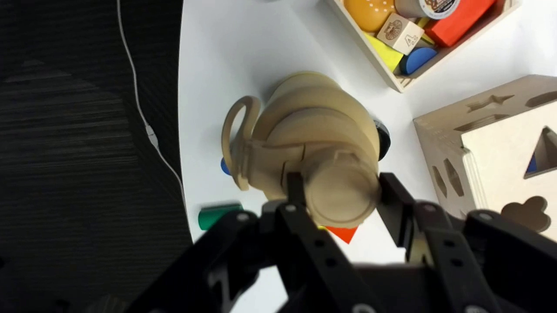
Input: What is the true 3D distance from the spot at pixel [437, 233] to the spot at pixel [541, 14], in m? No need to be exact. Reply in plain English.
Output: Roughly 0.39 m in a straight line.
Input: How far does the camera sit from the spot at pixel [39, 81], in m? No need to be exact. Reply in plain English.
Output: Approximately 1.07 m.
Input: Estimate the camera's range to the spot at pixel [83, 116]. In m, please. No need to be exact. Reply in plain English.
Output: Estimated at 1.10 m.
Input: Is the spot at pixel [514, 52] or the spot at pixel [95, 106] the nearer one? Reply in plain English.
Output: The spot at pixel [514, 52] is closest.
